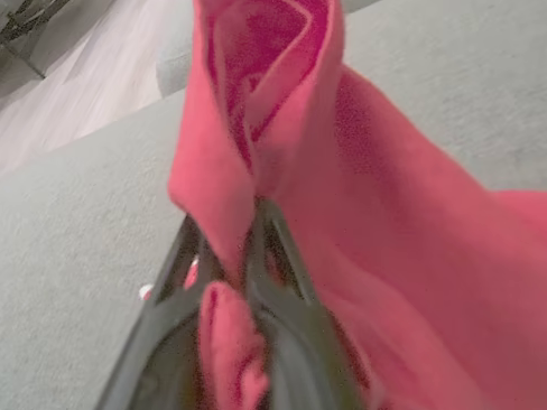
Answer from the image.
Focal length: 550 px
Q: Let me know the depth of the spot at pixel column 35, row 186. (Unit: centimeters)
A: The camera sees the spot at pixel column 35, row 186 at a depth of 50.2 centimeters.
Q: Length of the straight line joining the spot at pixel column 100, row 230 and the spot at pixel column 312, row 334? (Unit: centimeters)
A: The vector from the spot at pixel column 100, row 230 to the spot at pixel column 312, row 334 has a length of 31.4 centimeters.
Q: The spot at pixel column 252, row 80 and the spot at pixel column 312, row 334: which is further from the camera?
A: Of the spot at pixel column 252, row 80 and the spot at pixel column 312, row 334, the one farther from the camera is the spot at pixel column 252, row 80.
Q: checking depth order, the spot at pixel column 253, row 341 or the spot at pixel column 35, row 329 nearer the camera?
A: Out of the spot at pixel column 253, row 341 and the spot at pixel column 35, row 329, closest to the camera is the spot at pixel column 253, row 341.
